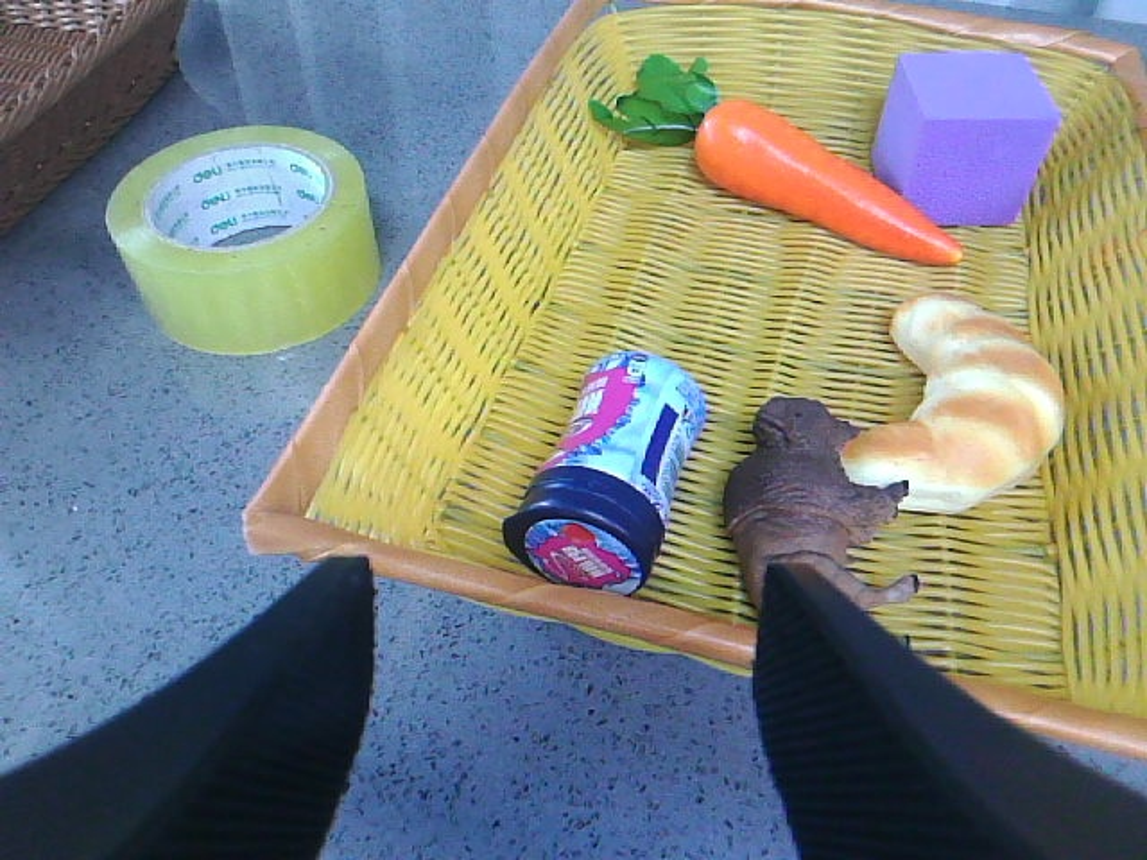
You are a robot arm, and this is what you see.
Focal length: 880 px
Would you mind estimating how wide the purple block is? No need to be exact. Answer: Approx. 80 mm.
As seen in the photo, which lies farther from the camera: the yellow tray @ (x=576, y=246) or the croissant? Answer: The yellow tray.
